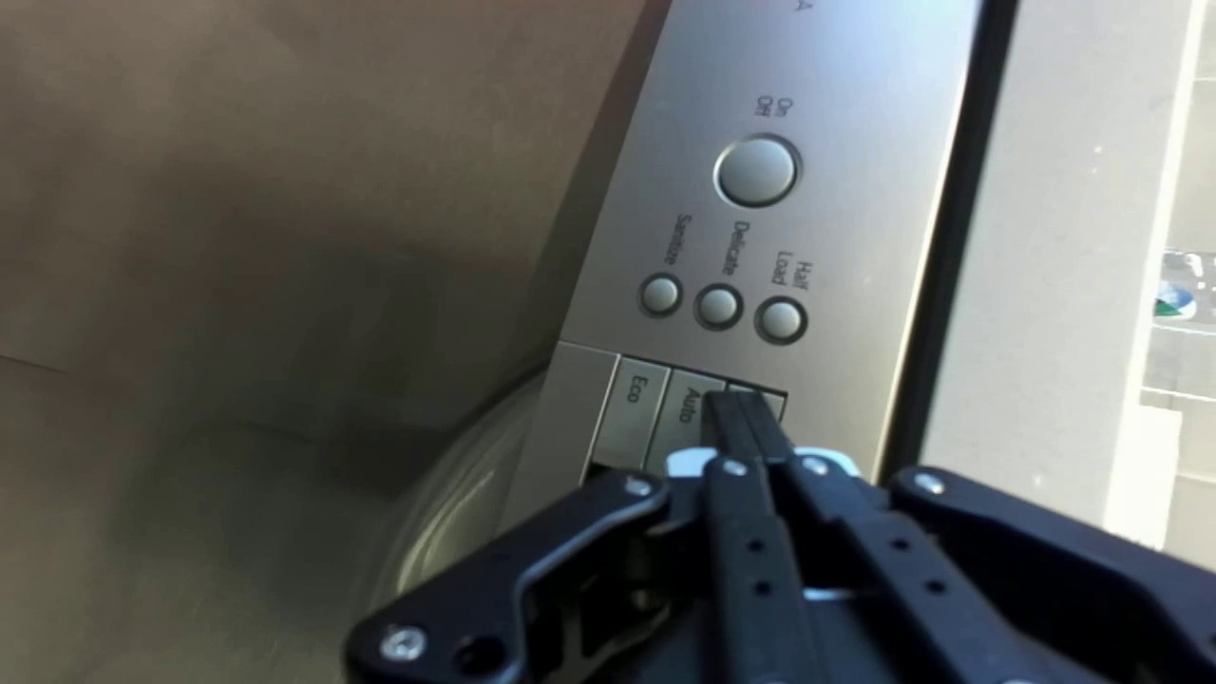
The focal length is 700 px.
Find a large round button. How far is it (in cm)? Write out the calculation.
Pixel: (757, 167)
Edges: (717, 171), (796, 171)
Size in the image = 796 - 717 = 79 px
Actual size ~ 2.2 cm
Distance = focal length * actual size / size in the image = 700 * 2.2 / 79 = 19.5 cm
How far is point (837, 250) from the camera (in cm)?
18.5
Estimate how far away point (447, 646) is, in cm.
8.5
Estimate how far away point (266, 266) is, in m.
0.78
